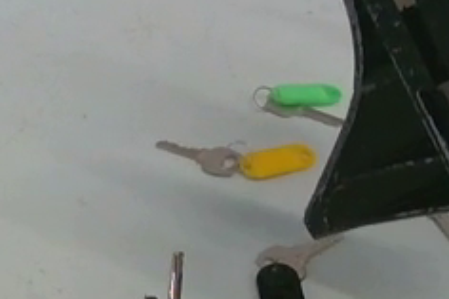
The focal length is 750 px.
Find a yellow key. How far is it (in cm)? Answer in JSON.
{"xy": [288, 159], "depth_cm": 45.2}
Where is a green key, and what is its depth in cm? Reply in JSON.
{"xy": [292, 96], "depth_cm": 49.4}
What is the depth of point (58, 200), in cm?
42.7
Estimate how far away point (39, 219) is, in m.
0.416
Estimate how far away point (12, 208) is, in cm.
42.2
